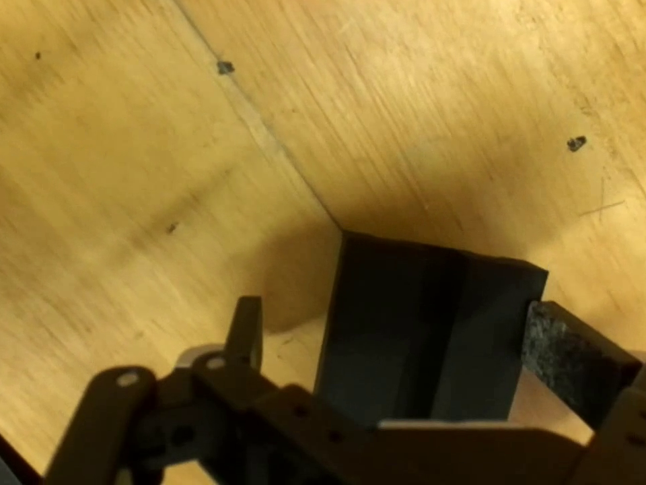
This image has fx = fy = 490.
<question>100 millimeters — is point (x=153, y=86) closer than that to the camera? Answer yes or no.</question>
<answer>No.</answer>
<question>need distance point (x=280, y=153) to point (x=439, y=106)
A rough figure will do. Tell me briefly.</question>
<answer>The distance is about 52 millimeters.</answer>
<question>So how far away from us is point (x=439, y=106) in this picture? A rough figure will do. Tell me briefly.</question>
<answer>157 millimeters or so.</answer>
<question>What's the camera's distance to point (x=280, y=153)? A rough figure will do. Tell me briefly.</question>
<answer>The depth is 158 millimeters.</answer>
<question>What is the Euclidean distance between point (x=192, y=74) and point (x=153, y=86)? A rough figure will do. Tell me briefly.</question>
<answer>About 13 millimeters.</answer>
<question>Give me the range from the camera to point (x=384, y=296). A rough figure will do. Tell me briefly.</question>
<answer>155 millimeters from the camera.</answer>
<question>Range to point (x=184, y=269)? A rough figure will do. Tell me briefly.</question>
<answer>Maybe 165 millimeters.</answer>
